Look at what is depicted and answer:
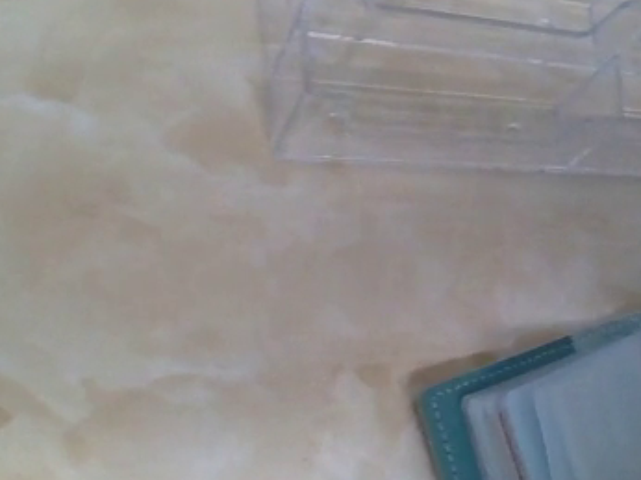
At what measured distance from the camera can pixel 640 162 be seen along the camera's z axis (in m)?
0.250

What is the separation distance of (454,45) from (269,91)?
6.6 cm

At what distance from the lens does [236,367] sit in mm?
187

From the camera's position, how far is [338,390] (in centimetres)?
19.4

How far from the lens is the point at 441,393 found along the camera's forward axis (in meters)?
0.196

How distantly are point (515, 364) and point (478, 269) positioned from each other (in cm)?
3.1

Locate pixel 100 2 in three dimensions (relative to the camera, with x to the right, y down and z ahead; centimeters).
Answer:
(-5.7, -6.2, 19.8)

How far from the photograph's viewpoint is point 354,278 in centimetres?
20.4

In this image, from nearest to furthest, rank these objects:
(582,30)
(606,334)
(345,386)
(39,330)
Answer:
(39,330)
(345,386)
(606,334)
(582,30)

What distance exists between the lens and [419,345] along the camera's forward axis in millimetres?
205

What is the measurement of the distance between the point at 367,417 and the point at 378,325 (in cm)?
2.6

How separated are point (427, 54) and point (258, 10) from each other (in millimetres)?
54

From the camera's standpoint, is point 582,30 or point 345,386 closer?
point 345,386

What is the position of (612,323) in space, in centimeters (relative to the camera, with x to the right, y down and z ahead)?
(9.4, 2.7, 22.7)

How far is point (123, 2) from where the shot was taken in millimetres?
200

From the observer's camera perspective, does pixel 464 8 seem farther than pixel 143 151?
Yes

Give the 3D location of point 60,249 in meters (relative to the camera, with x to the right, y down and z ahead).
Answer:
(-0.062, 0.002, 0.180)

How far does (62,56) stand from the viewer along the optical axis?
0.191 metres

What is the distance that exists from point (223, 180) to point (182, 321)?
39 mm

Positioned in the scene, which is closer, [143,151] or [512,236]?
[143,151]

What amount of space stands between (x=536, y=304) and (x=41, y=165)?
0.145 meters

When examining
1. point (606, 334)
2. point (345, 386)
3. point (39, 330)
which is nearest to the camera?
point (39, 330)

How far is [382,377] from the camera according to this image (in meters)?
0.199
